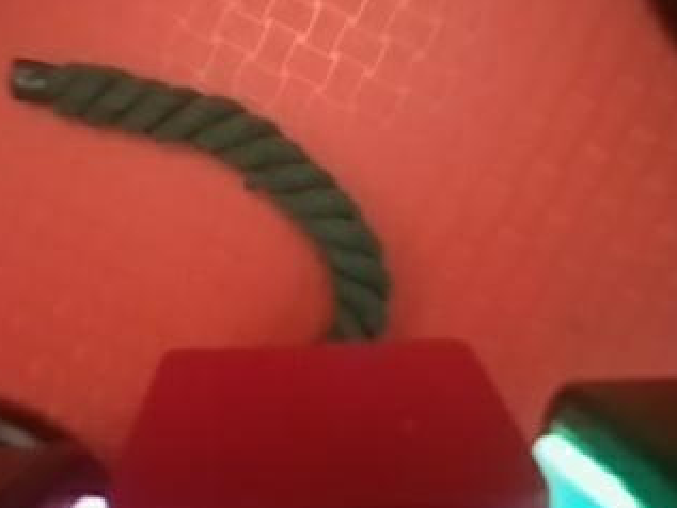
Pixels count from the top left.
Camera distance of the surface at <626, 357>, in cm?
Looks like 16.6 cm.
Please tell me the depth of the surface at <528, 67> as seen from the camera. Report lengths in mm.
The depth is 154 mm.
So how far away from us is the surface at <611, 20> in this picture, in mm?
The depth is 153 mm.
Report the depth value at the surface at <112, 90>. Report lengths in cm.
Roughly 14.5 cm.
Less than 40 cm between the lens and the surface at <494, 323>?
yes
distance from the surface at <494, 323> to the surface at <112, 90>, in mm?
approx 99 mm
